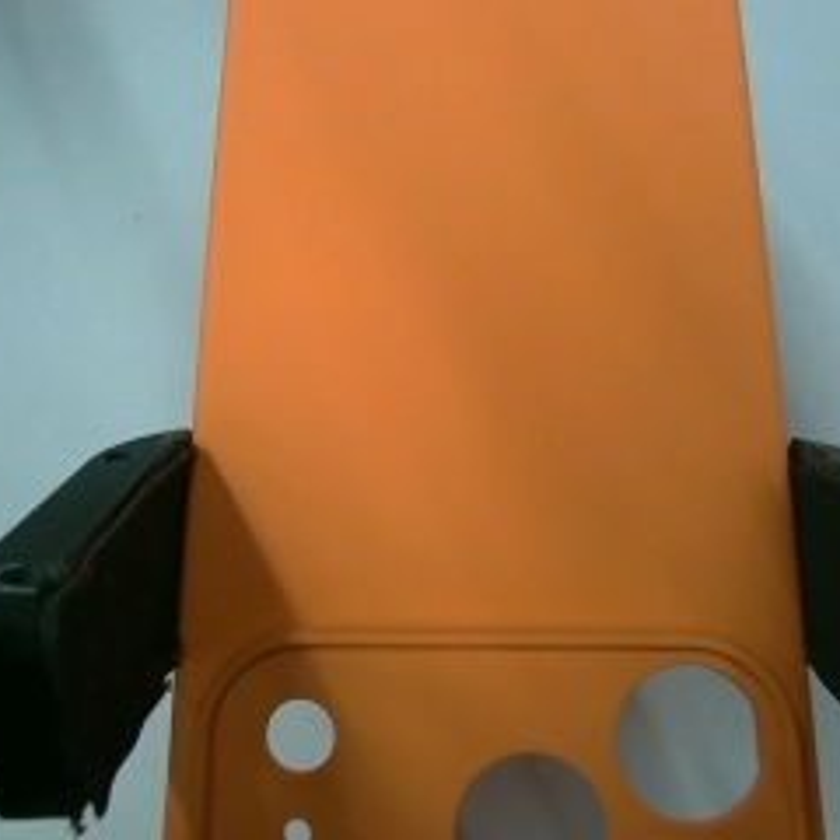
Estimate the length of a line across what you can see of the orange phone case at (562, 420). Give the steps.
Physical size ≈ 6.6 cm
Edge pixels: (197, 420), (782, 420)
Size in the image = 782 - 197 = 585 px
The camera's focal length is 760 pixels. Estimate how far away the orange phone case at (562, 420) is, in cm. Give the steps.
Distance = focal length · physical size / size in the image = 760 · 6.6 / 585 = 8.6 cm
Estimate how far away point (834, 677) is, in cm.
7.7
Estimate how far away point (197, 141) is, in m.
0.185
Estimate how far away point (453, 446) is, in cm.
8.4
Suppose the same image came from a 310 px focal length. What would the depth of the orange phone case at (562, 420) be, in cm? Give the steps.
Distance = focal length · physical size / size in the image = 310 · 6.6 / 585 = 3.5 cm
